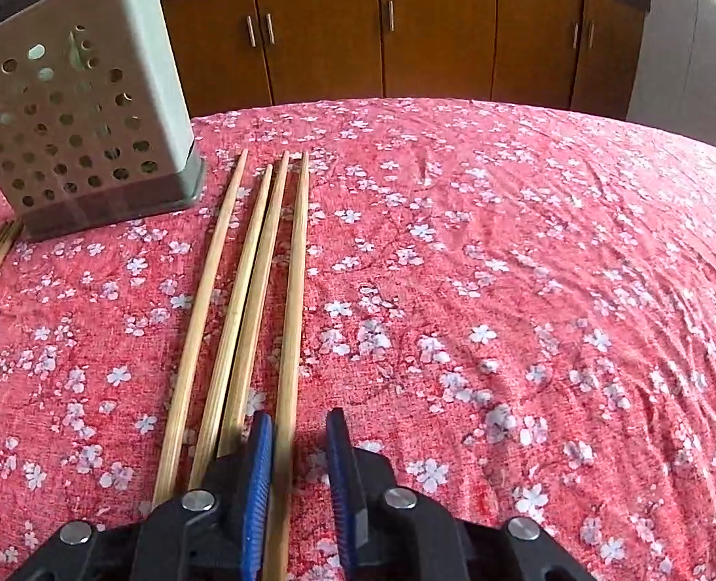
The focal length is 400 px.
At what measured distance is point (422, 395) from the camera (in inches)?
5.37

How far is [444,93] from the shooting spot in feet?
4.30

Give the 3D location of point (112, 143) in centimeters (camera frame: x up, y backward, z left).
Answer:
(8.1, -17.5, 12.6)

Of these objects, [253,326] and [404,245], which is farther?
[404,245]

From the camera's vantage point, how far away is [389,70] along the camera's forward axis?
1.22 metres

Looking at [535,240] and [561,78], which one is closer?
[535,240]

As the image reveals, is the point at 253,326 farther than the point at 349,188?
No

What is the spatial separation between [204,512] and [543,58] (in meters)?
1.66

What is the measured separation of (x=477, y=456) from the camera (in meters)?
0.12

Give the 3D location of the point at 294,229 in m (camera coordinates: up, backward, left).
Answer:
(0.029, -0.192, 0.030)

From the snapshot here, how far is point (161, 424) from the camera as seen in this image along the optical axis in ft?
0.41

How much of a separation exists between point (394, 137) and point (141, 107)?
6.58 inches

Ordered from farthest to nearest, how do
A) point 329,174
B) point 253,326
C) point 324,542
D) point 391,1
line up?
point 391,1, point 329,174, point 253,326, point 324,542

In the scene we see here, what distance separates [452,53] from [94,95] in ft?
4.45

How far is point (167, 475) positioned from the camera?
0.11 meters

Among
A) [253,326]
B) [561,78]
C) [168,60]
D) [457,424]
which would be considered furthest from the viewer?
[561,78]

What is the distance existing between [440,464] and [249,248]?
122 millimetres

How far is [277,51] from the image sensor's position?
1.10m

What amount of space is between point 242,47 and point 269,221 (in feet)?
3.87

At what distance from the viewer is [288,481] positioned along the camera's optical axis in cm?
11.3

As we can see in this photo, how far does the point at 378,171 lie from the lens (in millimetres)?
235

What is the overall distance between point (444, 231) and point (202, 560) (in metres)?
0.18

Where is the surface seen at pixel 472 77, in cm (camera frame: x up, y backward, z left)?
(76.5, -127.4, -43.5)
